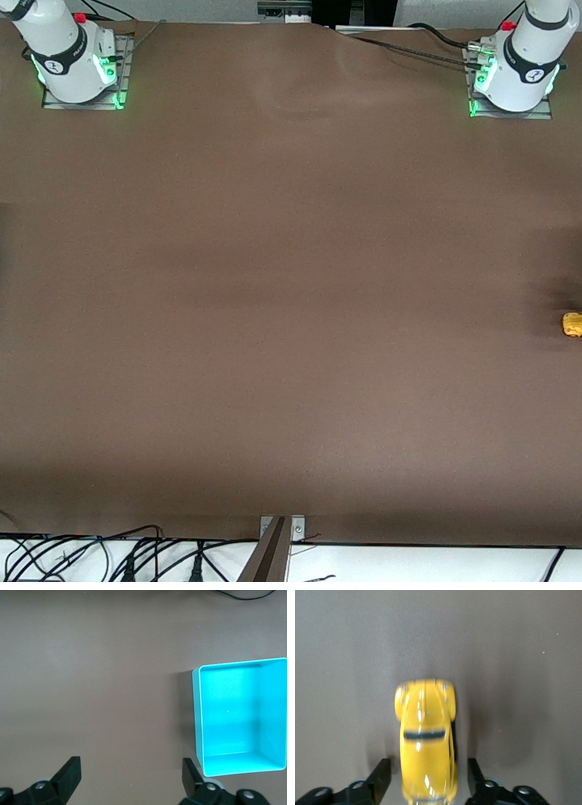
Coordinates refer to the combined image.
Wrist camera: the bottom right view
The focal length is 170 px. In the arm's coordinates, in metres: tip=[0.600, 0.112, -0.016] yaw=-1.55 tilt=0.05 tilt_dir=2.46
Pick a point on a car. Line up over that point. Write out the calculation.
Car: at (426, 738)
Spot straight below the gripper: (428, 765)
Gap right in the picture ≈ 0.003 m
Gap up in the picture ≈ 0.039 m
Picture right, in the arm's axes = (cos(yaw), sin(yaw)) = (cos(-1.55), sin(-1.55)) = (0.021, -1.000)
Picture up, in the arm's axes = (-sin(yaw), cos(yaw)) = (1.000, 0.021)
Move = gap right · picture right + gap up · picture up = 0.003 · (0.021, -1.000) + 0.039 · (1.000, 0.021) = (0.039, -0.002) m
New position = tip + move = (0.600, 0.112) + (0.039, -0.002) = (0.639, 0.110) m
Length of the move = √(0.039² + (-0.002)²) = 0.039 m
Lined up before the move (within 0.02 m)? 0.039 ≥ 0.02, so no
